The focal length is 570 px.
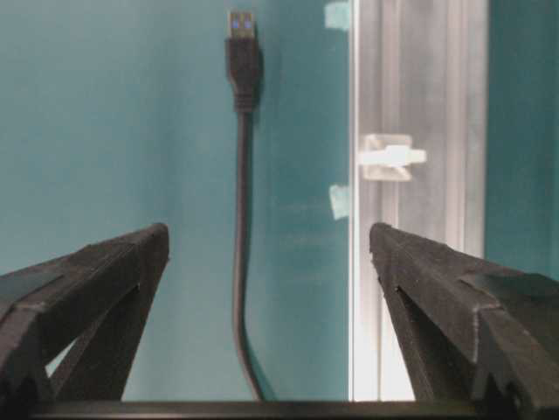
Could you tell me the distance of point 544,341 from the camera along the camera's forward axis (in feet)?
0.258

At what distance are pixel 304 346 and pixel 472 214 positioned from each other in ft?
0.353

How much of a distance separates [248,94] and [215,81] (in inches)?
0.81

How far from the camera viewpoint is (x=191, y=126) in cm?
28.5

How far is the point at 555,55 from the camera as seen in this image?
277 millimetres

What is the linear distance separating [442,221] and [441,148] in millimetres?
34

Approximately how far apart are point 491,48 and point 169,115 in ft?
0.531

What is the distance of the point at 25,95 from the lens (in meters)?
0.284

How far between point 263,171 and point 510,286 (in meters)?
0.198

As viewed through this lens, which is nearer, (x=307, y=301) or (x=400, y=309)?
(x=400, y=309)

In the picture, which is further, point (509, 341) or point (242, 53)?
point (242, 53)

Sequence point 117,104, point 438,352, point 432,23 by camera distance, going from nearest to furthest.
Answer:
point 438,352 → point 432,23 → point 117,104

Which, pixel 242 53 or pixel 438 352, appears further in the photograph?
pixel 242 53

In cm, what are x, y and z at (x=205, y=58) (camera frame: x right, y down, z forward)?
(-3.5, -8.0, 28.2)

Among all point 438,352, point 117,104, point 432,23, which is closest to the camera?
point 438,352

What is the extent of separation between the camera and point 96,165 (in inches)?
11.33

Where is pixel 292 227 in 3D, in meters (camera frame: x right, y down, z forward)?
(0.008, 0.005, 0.290)

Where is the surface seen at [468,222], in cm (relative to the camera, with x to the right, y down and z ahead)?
(8.9, 0.2, 26.1)

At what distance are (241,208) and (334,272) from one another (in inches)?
2.26

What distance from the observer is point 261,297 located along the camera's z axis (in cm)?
29.4

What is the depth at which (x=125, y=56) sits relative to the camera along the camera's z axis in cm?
28.2

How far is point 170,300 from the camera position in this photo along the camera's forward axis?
0.968 feet

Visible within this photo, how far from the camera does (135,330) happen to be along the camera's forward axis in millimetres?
132
